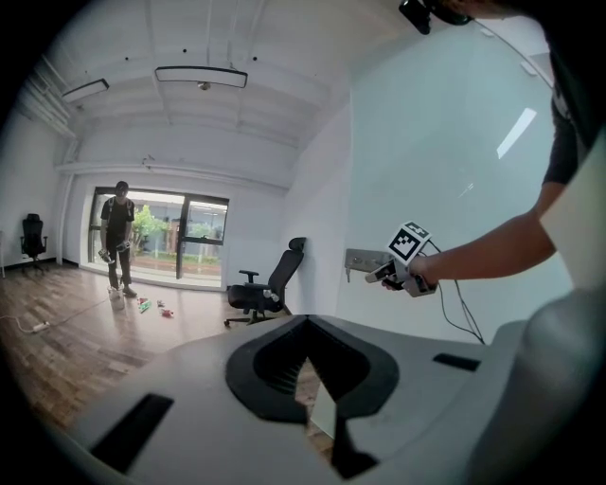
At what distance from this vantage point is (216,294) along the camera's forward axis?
2.39m

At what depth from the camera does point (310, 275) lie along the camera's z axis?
5.116 feet

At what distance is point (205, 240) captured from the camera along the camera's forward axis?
262.5cm

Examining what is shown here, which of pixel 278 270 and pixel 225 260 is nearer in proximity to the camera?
pixel 278 270

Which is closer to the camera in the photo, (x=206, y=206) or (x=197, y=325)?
(x=197, y=325)

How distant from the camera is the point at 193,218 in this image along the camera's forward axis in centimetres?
251.1

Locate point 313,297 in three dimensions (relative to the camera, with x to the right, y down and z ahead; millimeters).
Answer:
(109, 575, 1425)

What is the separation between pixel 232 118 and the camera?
2.12m

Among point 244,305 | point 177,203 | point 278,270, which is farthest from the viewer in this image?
point 177,203

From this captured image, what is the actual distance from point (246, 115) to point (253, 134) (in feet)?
1.35

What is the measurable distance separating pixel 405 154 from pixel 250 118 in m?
3.13

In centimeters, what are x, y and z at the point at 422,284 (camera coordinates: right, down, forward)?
(26.2, 9.2, 25.3)

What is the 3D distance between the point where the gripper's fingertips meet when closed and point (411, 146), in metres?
0.61

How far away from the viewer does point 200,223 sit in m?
2.56

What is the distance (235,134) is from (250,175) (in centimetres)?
108.4

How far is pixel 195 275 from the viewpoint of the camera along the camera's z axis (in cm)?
258.4

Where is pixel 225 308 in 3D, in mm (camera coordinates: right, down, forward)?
(-1208, 1024, 1952)

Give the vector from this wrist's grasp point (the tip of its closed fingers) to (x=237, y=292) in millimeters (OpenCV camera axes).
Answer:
(-725, 484, 1311)

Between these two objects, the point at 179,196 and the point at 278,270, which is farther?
the point at 179,196

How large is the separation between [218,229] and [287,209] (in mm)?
1507

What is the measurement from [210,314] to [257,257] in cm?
134.4

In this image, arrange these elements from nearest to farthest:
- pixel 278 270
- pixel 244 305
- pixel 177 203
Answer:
pixel 244 305 < pixel 278 270 < pixel 177 203

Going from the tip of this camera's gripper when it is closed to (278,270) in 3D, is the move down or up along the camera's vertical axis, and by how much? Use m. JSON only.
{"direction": "down", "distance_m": 0.294}

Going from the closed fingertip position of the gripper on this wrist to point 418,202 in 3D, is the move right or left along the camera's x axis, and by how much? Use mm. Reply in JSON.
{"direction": "right", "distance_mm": 359}

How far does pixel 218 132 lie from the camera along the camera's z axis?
2185mm

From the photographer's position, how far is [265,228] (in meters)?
2.78

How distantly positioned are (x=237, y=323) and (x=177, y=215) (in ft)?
8.20
